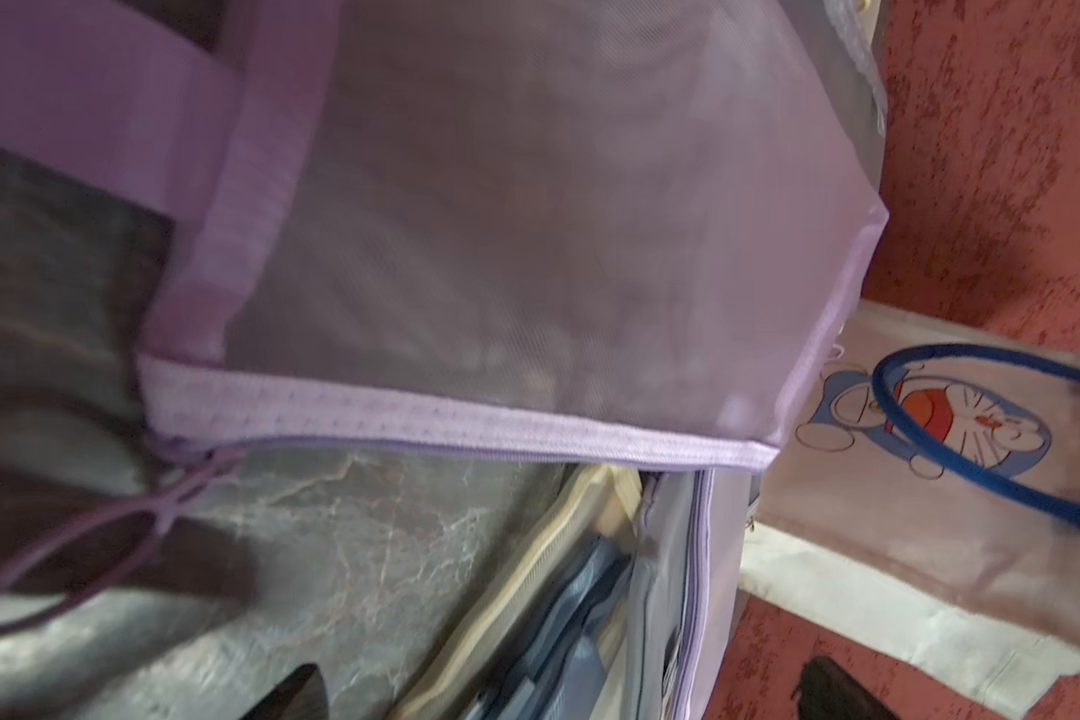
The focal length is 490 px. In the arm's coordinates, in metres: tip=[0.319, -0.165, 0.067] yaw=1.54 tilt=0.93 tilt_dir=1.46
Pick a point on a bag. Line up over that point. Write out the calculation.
Bag: pixel (948, 476)
Spot straight below the gripper: (391, 548)
Gap right in the picture ≈ 0.381 m
Gap up in the picture ≈ -0.150 m (measured in the arm's xy plane; from this camera angle, the point appears above the landing spot)
Picture right, in the arm's axes = (cos(yaw), sin(yaw)) = (cos(1.54), sin(1.54)) = (0.031, 1.000)
Picture up, in the arm's axes = (-sin(yaw), cos(yaw)) = (-1.000, 0.031)
Move = gap right × picture right + gap up × picture up = 0.381 × (0.031, 1.000) + (-0.150) × (-1.000, 0.031) = (0.162, 0.376) m
New position = tip + move = (0.319, -0.165) + (0.162, 0.376) = (0.481, 0.211) m
Length of the move = √(0.162² + 0.376²) = 0.409 m
Already lined up (within 0.02 m)? 0.409 ≥ 0.02, so no
